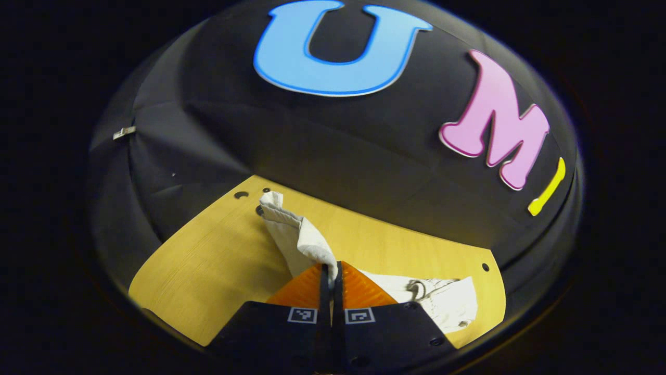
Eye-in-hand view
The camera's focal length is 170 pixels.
Q: From the camera, how far is the point at x=433, y=203? [cm] Just the number.
A: 37.7
Q: I want to know how far the point at x=468, y=179 is from the camera. [cm] Just the number.
A: 29.2
Q: is the point at x=234, y=156 further away than 60 cm from cam
A: no
Q: Estimate, in the real 3D scene, the distance from the point at x=383, y=297 to the point at x=234, y=156. [cm] Just the number.
A: 54.7
